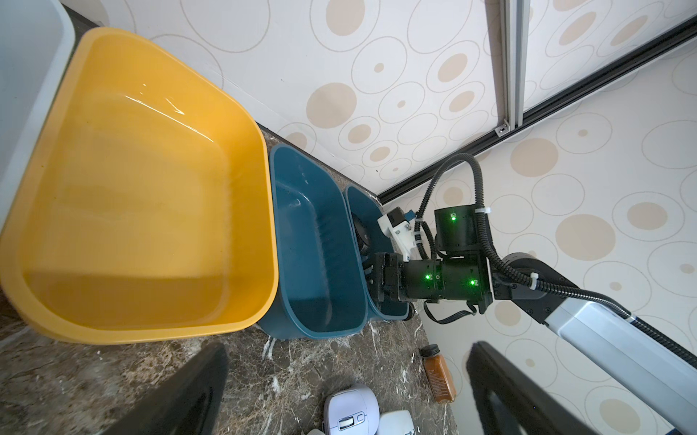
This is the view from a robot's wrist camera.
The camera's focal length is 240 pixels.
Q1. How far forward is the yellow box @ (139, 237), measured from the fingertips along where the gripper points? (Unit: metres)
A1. 0.118 metres forward.

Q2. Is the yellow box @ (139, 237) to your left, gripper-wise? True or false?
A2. true

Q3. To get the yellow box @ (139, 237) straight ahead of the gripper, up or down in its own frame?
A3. Down.

